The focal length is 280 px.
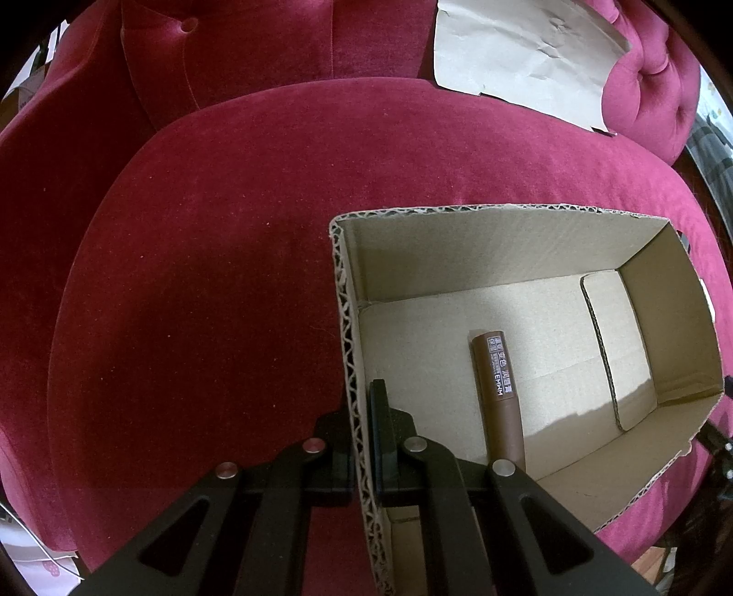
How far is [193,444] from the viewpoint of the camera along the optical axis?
117mm

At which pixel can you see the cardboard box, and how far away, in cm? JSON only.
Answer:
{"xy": [504, 242], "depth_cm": 10.5}

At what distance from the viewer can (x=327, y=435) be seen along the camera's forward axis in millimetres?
84

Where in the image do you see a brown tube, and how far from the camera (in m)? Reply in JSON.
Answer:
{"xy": [499, 399], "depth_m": 0.114}

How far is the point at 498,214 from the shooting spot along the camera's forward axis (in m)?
0.088

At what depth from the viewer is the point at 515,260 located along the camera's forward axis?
0.119 m

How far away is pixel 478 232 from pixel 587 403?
123mm

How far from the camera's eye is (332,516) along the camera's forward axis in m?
0.107

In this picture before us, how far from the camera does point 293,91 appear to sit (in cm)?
23.2

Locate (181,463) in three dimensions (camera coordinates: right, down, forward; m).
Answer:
(-0.098, 0.078, 0.113)

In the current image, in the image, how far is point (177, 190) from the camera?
0.179 metres

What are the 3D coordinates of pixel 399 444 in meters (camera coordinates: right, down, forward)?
(0.011, 0.039, 0.081)

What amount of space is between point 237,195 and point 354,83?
0.652 ft

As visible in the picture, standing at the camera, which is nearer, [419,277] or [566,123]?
[419,277]

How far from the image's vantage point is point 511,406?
0.112 m

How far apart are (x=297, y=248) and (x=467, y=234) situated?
97 millimetres

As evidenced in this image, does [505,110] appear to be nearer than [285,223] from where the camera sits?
No

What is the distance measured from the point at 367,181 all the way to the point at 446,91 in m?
0.190
